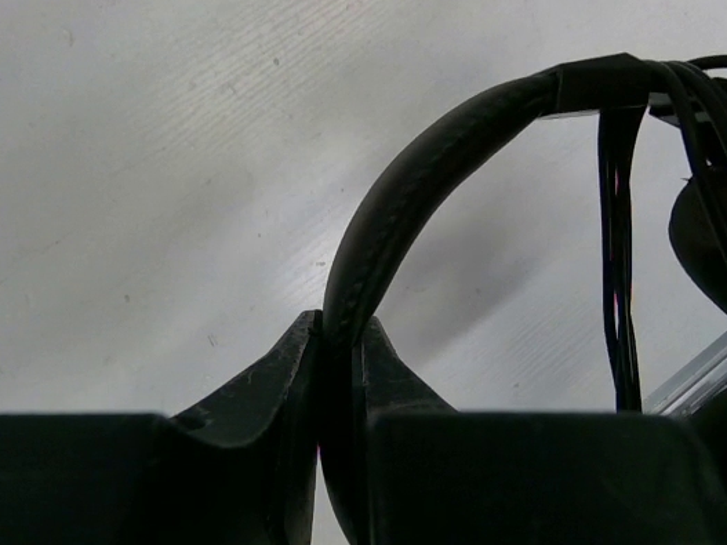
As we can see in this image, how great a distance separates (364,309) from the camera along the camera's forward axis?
0.12 m

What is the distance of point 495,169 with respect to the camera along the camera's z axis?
29.1cm

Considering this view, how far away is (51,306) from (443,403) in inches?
8.94

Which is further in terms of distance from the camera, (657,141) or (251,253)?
(657,141)

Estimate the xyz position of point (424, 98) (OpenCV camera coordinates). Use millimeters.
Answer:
(31, -88, 273)

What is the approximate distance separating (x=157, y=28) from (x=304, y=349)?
0.634ft

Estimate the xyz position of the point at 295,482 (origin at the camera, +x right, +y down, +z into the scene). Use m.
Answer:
(-0.010, 0.030, 0.077)

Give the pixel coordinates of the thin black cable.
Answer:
(620, 233)

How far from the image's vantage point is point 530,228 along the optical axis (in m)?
0.30

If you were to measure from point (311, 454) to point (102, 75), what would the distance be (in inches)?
8.34

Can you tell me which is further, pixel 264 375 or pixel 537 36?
pixel 537 36

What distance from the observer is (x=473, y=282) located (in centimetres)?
30.1

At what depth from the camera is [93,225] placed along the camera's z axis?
246mm

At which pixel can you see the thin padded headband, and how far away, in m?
[399,192], 0.117 m

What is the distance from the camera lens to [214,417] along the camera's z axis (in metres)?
0.08

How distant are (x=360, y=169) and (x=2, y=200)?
0.16 m

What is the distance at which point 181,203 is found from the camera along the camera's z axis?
0.25m

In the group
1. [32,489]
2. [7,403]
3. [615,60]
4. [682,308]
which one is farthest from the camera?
[682,308]

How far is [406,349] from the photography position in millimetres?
299
